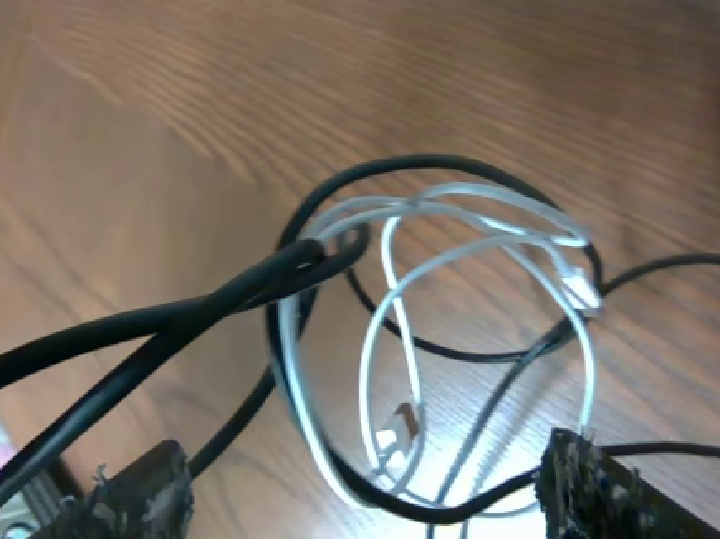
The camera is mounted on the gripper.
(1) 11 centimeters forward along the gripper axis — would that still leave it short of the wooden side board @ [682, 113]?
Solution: Yes
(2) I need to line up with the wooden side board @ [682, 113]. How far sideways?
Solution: 16.4 centimeters to the right
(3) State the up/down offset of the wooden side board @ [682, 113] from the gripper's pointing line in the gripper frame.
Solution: 4.4 centimeters up
